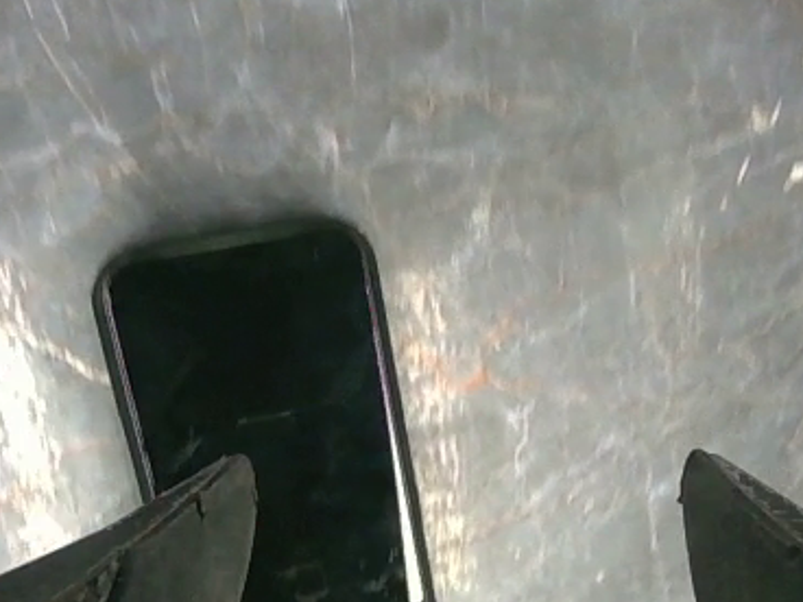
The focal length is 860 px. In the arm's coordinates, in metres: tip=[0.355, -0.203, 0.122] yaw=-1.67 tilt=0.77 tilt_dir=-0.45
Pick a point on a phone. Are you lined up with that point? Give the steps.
Phone: pixel (243, 336)
Going straight down, the gripper lands at: (360, 376)
Offset right in the picture ~ -0.031 m
Offset up in the picture ~ 0.013 m
Picture right, in the arm's axes = (cos(yaw), sin(yaw)) = (cos(-1.67), sin(-1.67)) = (-0.099, -0.995)
Picture up, in the arm's axes = (-sin(yaw), cos(yaw)) = (0.995, -0.099)
Move = offset right * picture right + offset up * picture up = -0.031 * (-0.099, -0.995) + 0.013 * (0.995, -0.099) = (0.016, 0.030) m
Goal = tip + move = (0.355, -0.203) + (0.016, 0.030) = (0.371, -0.173) m
Distance to move = sqrt(0.016**2 + 0.030**2) = 0.034 m
Lined up (within 0.02 m)? 0.034 >= 0.02, so no
